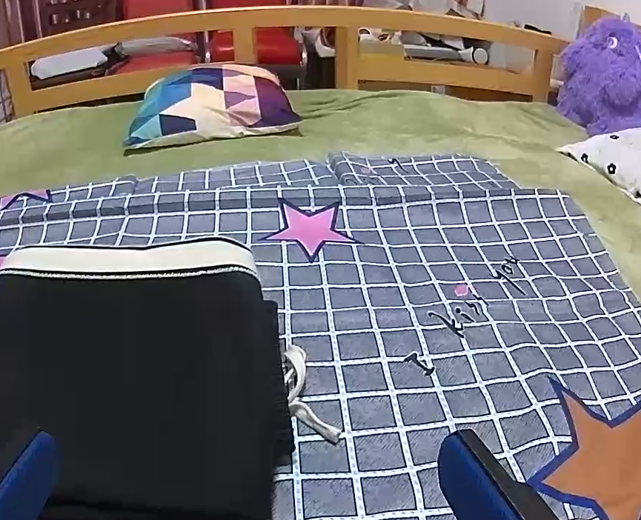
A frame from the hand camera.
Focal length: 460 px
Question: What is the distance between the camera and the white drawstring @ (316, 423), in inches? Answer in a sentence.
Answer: From where the picture was taken, the white drawstring @ (316, 423) is about 13.6 inches away.

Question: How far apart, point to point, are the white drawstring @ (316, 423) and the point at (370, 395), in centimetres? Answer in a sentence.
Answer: Measured in 3D, the distance from the white drawstring @ (316, 423) to the point at (370, 395) is 5.8 centimetres.

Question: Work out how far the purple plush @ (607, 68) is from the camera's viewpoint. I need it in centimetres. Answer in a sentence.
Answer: The distance between the lens and the purple plush @ (607, 68) is 102.7 centimetres.

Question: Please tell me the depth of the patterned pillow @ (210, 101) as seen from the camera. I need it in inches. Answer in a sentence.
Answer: The z-distance from the camera to the patterned pillow @ (210, 101) is 35.8 inches.

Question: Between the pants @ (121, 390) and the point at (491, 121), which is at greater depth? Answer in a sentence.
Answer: Ranking the pants @ (121, 390) and the point at (491, 121) by depth, the farther comes out as the point at (491, 121).

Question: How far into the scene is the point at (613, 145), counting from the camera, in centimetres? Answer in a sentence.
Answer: From the lens, the point at (613, 145) is about 93.2 centimetres away.

